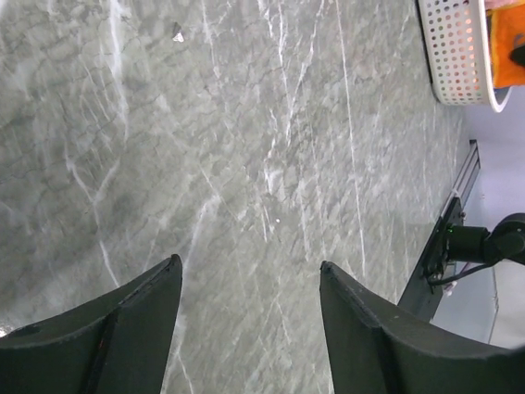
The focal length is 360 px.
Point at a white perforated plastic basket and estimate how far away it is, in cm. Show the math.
Pixel: (454, 23)
Endpoints: (428, 61), (489, 50)
Span in the image = sqrt((489 - 428)^2 + (61 - 50)^2) = 62 px
True span: about 8.2 cm
Distance = focal length * true span / span in the image = 360 * 8.2 / 62 = 47.6 cm
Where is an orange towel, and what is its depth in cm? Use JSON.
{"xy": [519, 25], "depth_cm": 48.8}
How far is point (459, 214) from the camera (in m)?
0.683
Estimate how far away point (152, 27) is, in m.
0.221
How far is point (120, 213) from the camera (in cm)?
21.1
